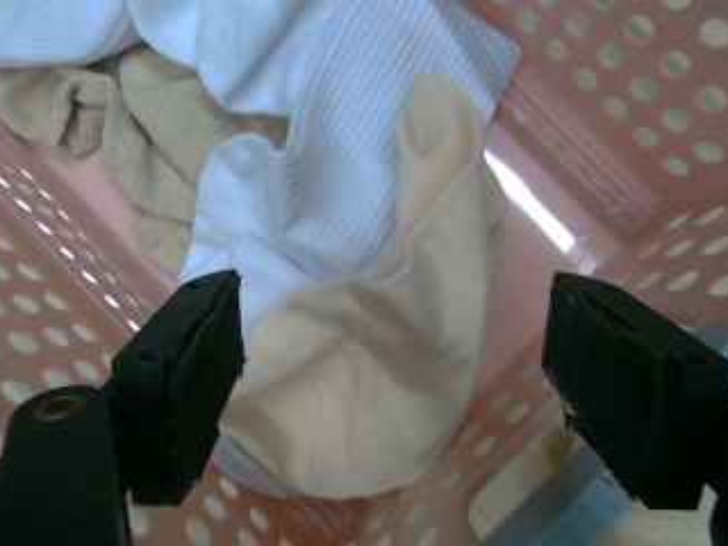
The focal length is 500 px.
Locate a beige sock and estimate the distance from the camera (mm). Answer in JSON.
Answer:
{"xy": [381, 374], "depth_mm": 164}

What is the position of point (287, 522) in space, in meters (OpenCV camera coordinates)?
(-0.028, 0.091, 0.179)

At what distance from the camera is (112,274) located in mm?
194

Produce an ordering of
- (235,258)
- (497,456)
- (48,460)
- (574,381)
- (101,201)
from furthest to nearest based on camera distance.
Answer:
(101,201)
(235,258)
(497,456)
(574,381)
(48,460)

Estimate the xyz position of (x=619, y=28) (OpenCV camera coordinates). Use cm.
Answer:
(7.9, -7.6, 15.5)

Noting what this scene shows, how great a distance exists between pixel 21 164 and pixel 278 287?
122 millimetres

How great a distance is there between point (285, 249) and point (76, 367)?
7.6 centimetres

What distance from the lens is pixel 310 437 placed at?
0.174 metres

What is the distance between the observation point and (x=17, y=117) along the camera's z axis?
0.187 m

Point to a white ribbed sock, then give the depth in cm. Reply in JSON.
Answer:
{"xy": [324, 171], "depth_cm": 16.5}

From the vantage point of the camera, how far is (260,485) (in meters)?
0.172

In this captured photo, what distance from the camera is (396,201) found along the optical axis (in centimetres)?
16.4

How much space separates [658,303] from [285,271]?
0.385 ft

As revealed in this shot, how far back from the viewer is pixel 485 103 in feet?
0.631

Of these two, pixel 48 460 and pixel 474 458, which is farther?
pixel 474 458

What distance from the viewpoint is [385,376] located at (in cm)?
16.4

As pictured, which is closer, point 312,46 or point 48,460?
point 48,460

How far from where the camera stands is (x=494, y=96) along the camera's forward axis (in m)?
0.194

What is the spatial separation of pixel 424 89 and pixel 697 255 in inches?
3.95
